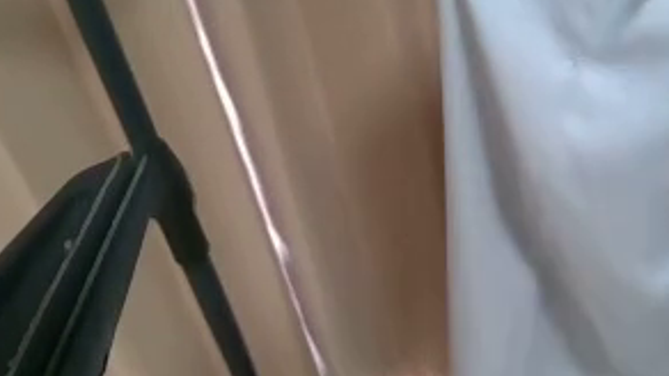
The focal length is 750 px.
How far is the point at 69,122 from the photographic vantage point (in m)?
0.657

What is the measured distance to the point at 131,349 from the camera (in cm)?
81.3

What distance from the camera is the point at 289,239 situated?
0.792 metres

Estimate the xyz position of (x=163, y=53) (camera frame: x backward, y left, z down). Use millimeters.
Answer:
(-638, 143, -113)

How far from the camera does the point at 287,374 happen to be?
0.909 metres

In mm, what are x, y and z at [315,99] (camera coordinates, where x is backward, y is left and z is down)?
(-746, 17, -88)

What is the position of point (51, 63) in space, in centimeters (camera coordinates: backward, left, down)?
(-62.5, 23.2, -10.3)

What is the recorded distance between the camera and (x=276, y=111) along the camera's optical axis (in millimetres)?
716

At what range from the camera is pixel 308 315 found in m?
0.867

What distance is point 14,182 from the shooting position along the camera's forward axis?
0.645m

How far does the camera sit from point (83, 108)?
0.660 meters

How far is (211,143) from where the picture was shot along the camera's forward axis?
2.296ft
